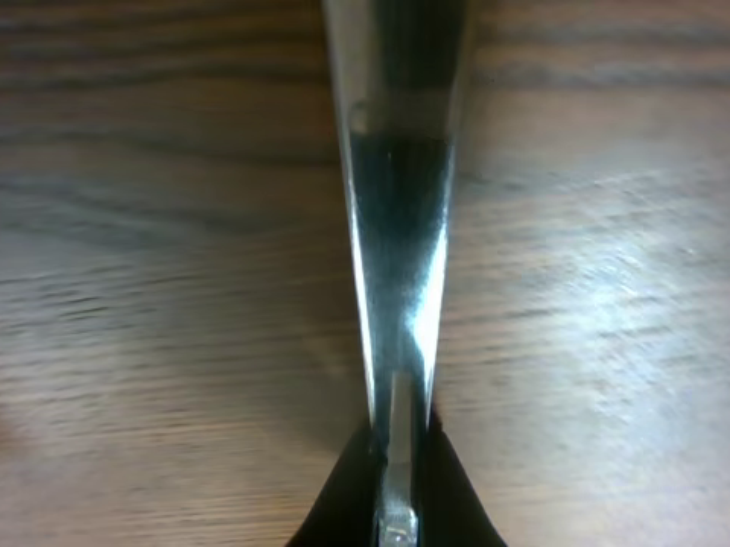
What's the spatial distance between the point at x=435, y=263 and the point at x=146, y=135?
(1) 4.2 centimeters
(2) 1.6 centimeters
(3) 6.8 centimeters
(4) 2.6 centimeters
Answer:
(1)
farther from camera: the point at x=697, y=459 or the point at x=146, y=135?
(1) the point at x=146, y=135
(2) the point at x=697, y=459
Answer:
(2)
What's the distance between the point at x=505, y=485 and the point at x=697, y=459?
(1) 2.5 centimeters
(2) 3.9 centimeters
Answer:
(2)
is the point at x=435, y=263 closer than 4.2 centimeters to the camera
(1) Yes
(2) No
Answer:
(2)
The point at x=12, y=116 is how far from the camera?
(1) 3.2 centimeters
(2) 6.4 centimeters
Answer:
(2)
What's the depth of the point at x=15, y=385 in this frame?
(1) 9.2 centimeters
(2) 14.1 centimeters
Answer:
(1)
